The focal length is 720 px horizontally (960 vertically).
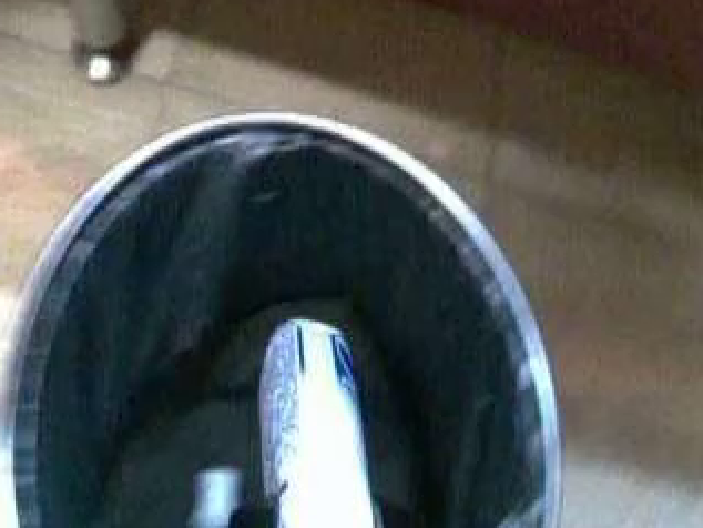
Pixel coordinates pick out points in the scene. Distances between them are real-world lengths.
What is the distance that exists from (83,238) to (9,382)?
0.06 meters

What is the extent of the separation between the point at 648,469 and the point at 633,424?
0.03 metres

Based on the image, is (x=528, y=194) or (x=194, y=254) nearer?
(x=194, y=254)

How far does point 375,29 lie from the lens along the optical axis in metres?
0.73

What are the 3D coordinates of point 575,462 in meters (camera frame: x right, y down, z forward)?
(0.184, 0.124, 0.612)

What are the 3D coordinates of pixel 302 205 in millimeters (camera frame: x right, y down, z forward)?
(-27, -23, 385)

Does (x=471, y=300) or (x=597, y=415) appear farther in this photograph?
(x=597, y=415)

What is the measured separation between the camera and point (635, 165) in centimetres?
72.7

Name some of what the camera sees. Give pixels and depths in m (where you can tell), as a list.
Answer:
- trash bin (27, 420): 0.279 m
- white tube (316, 462)

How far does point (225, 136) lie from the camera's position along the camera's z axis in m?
0.35

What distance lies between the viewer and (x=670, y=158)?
0.74m

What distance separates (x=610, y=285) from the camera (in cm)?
67.5

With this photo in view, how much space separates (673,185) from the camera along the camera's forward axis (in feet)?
2.38

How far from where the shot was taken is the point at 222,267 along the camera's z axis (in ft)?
1.34

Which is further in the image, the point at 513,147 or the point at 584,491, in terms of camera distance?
the point at 513,147

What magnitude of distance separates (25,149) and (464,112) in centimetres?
40.9

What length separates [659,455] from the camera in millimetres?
624

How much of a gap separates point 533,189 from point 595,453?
19.2 cm
